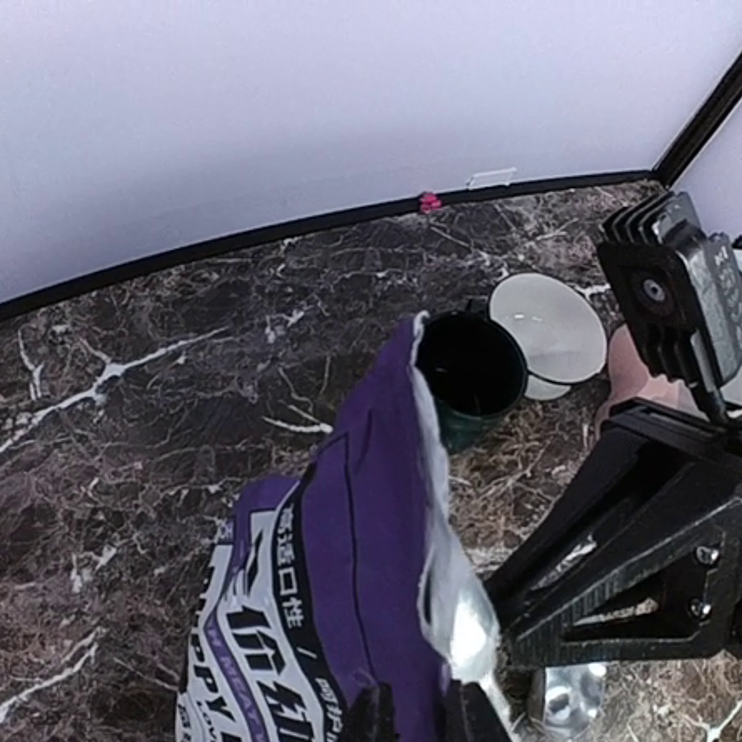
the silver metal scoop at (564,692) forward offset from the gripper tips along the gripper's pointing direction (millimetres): 186
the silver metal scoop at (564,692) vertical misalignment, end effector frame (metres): down 0.25
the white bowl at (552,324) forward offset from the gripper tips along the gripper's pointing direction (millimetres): 423
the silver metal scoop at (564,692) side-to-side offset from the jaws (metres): right 0.11
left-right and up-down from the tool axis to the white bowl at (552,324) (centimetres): right 12, down 5
